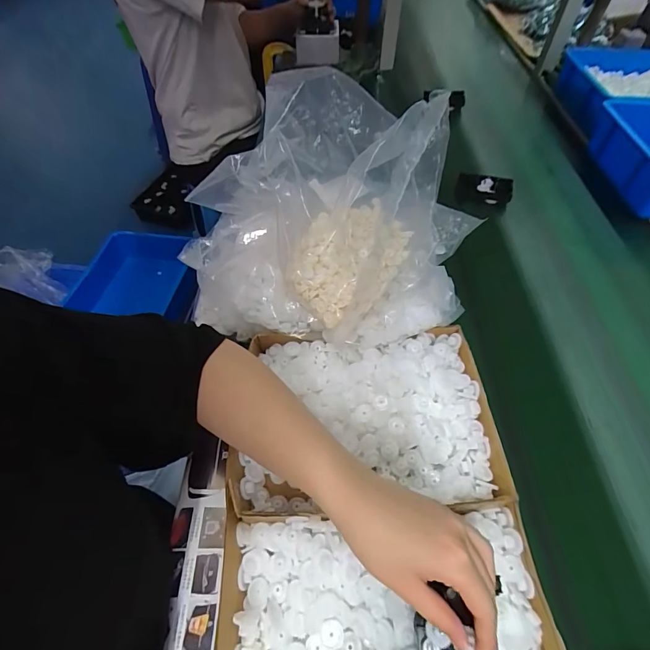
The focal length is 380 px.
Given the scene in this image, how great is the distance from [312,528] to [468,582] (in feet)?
0.492

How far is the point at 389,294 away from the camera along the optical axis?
0.472 meters

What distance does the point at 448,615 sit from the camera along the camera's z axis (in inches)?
10.69

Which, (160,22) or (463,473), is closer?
(463,473)

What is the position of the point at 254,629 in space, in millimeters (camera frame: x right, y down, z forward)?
(-60, 262, 326)

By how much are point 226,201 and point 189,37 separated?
53.8cm

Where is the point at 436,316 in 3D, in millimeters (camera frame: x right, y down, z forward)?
(133, -10, 453)

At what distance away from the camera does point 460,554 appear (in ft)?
0.840

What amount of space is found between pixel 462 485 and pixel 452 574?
140 mm

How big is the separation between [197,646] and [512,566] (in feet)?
0.933

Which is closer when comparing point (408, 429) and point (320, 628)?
point (320, 628)

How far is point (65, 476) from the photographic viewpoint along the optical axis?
0.366m

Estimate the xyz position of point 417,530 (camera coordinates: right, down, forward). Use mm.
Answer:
(67, 148, 273)

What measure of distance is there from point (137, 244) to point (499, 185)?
907mm

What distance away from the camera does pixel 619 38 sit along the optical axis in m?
0.864

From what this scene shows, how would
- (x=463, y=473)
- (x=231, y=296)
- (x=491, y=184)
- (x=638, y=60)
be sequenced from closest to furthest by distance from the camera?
(x=463, y=473) < (x=231, y=296) < (x=491, y=184) < (x=638, y=60)

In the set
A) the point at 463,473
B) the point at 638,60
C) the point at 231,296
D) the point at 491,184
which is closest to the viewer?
the point at 463,473

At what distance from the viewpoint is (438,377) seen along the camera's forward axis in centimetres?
42.9

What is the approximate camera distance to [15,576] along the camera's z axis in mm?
339

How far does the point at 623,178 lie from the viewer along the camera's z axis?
65.6cm

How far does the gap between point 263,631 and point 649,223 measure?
79.5cm

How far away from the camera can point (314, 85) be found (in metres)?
0.421

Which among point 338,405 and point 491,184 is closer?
point 338,405
